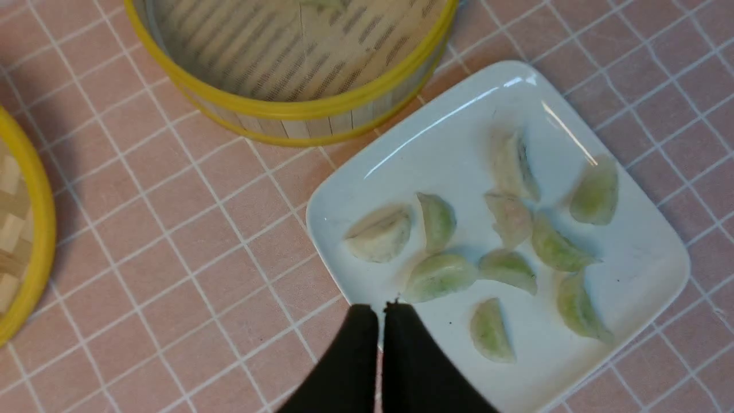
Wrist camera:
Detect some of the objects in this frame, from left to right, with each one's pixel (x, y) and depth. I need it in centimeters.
- yellow bamboo steamer basket: [28, 227]; 39.9 cm
- yellow bamboo steamer basket: [278, 72]; 41.8 cm
- green dumpling: [439, 275]; 38.8 cm
- green dumpling: [440, 224]; 40.4 cm
- white rectangular plate: [441, 148]; 42.9 cm
- green dumpling: [488, 332]; 39.6 cm
- green dumpling: [510, 268]; 39.9 cm
- green dumpling: [555, 250]; 40.0 cm
- green dumpling: [576, 308]; 38.3 cm
- green dumpling: [594, 201]; 40.2 cm

